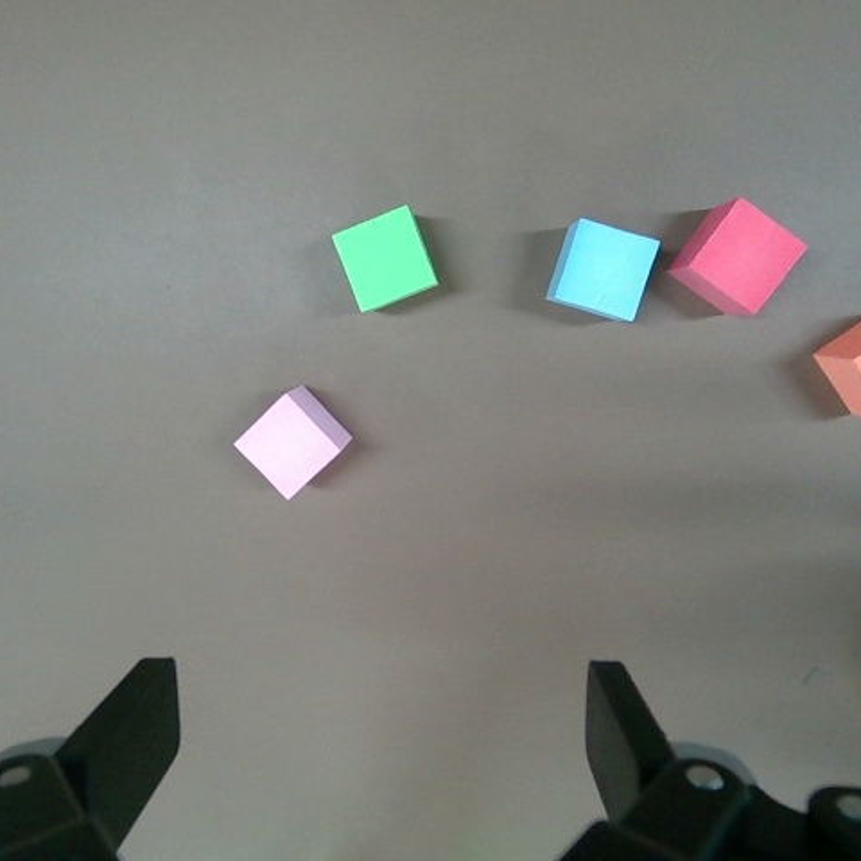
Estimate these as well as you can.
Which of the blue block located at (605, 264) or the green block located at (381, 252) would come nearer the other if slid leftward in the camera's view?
The blue block
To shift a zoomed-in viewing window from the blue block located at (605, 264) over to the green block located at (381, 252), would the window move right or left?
Left
